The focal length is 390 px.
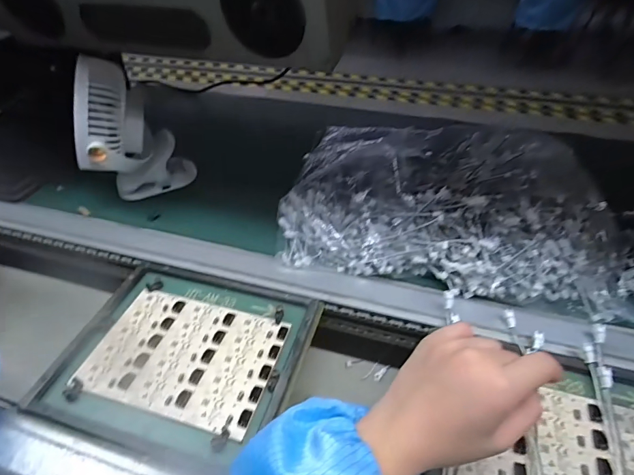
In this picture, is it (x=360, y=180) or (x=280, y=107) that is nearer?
(x=360, y=180)

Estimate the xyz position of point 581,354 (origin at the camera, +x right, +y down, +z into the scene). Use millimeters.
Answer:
(257, 114, 371)

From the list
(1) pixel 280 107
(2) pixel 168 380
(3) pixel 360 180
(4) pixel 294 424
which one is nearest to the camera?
(4) pixel 294 424

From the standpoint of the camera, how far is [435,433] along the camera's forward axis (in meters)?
0.244

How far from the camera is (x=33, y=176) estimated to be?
0.607 meters

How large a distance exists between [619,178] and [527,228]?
46.4cm

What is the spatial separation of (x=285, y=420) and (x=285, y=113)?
0.668 meters

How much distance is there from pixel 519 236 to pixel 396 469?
11.72 inches

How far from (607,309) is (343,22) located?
19.72 inches

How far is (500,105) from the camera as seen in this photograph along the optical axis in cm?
62.7

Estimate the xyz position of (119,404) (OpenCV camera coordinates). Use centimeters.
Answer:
(-19.1, 16.2, 37.0)

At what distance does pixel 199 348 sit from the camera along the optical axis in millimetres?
411

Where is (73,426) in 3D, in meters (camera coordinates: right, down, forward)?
(-0.223, 0.173, 0.349)

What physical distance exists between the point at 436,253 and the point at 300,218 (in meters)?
0.188

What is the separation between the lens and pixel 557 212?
0.430 m

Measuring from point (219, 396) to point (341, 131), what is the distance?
1.505 feet

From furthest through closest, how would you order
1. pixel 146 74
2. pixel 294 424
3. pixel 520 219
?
1. pixel 146 74
2. pixel 520 219
3. pixel 294 424

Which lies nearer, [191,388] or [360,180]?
[191,388]

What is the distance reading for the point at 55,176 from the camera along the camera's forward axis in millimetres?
620

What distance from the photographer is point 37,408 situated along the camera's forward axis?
362 mm

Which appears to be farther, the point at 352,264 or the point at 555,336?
the point at 352,264

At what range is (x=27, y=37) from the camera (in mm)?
680

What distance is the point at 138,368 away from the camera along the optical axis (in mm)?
397
